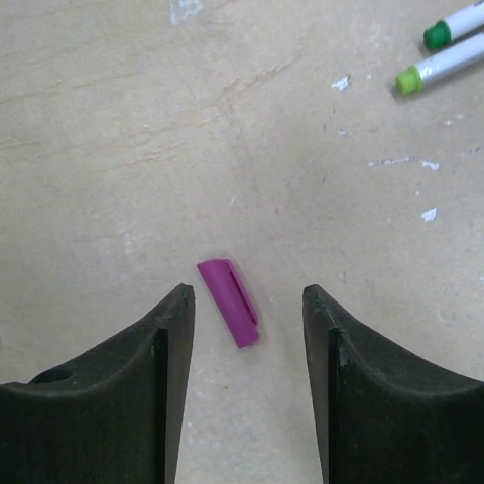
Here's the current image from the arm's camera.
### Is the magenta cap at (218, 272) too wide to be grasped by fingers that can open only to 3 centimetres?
no

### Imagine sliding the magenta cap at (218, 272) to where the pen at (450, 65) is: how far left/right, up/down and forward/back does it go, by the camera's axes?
9.9 centimetres to the right, 8.8 centimetres up and 1.1 centimetres back

